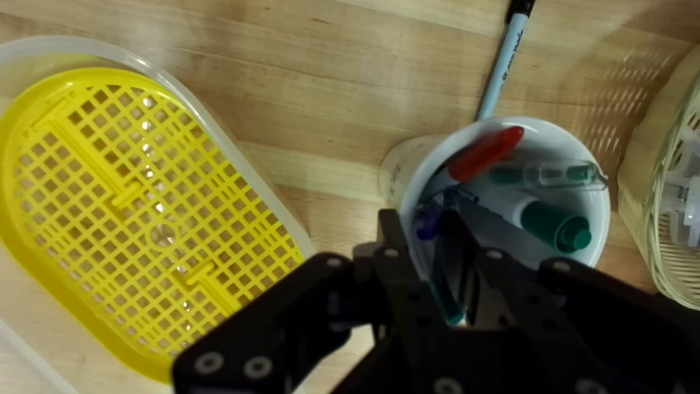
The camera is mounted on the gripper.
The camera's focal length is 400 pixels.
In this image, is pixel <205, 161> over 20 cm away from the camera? yes
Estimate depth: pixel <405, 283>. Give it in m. 0.104 m
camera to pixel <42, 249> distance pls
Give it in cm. 27.8 cm
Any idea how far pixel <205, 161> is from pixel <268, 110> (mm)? 55 mm
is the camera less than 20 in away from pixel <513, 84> yes
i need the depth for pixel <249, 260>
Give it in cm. 29.0 cm
